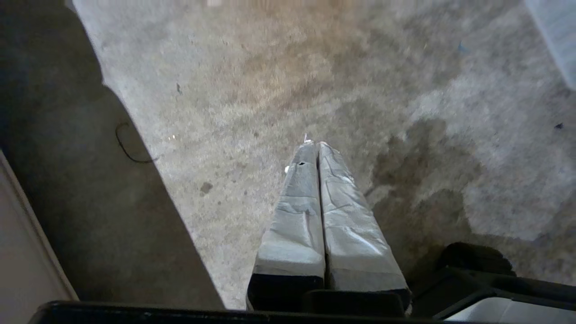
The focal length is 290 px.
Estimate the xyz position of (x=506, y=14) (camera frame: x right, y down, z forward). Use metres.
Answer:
(0.410, -0.286, 0.541)

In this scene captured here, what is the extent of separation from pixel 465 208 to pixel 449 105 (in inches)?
7.93

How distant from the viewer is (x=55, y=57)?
1.781ft

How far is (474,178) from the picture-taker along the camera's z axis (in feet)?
1.84

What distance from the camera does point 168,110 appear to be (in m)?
0.55

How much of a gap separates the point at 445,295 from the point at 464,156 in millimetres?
309

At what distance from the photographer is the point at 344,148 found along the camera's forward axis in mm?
555

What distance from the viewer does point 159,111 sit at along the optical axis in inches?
21.64

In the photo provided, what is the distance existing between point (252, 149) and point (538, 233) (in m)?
0.58

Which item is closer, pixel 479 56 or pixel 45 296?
pixel 45 296

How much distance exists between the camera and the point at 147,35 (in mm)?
541

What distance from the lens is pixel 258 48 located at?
54.4cm

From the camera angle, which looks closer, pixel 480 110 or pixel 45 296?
pixel 45 296

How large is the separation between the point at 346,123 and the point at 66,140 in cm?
53.4

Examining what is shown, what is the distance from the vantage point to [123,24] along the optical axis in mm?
540

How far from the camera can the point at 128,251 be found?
56.7 centimetres

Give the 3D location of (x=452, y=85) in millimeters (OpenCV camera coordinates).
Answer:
(313, -155, 549)

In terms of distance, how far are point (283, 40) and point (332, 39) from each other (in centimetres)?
9.2

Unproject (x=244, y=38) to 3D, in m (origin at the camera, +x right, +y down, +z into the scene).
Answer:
(-0.081, -0.241, 0.543)

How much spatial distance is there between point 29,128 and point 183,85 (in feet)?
1.00
